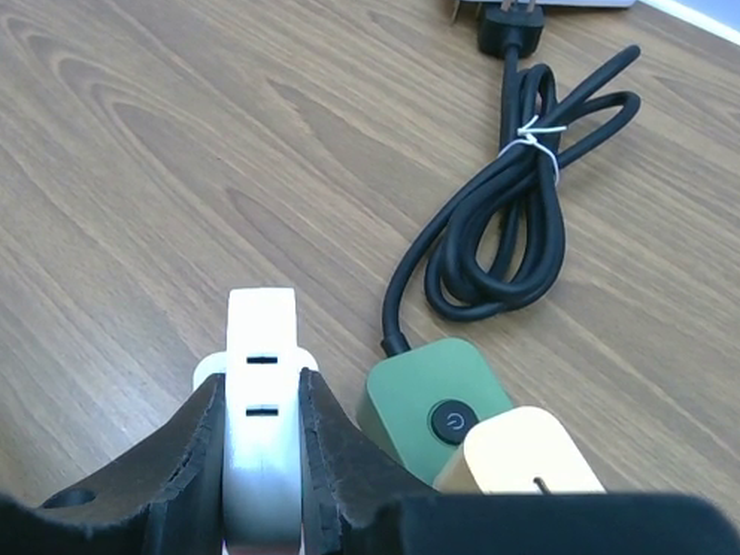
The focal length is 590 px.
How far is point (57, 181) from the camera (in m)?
0.299
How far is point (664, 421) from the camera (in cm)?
23.1
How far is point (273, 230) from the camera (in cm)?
28.2
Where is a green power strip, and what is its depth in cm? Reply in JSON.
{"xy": [427, 394], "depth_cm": 20.7}
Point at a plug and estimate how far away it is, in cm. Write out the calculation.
Pixel: (510, 23)
Opposite edges: (481, 14), (543, 14)
Apparent size = 543 - 481 = 62 px
Physical size: about 3.7 cm
Depth = focal length * physical size / apparent size = 590 * 3.7 / 62 = 35.2 cm
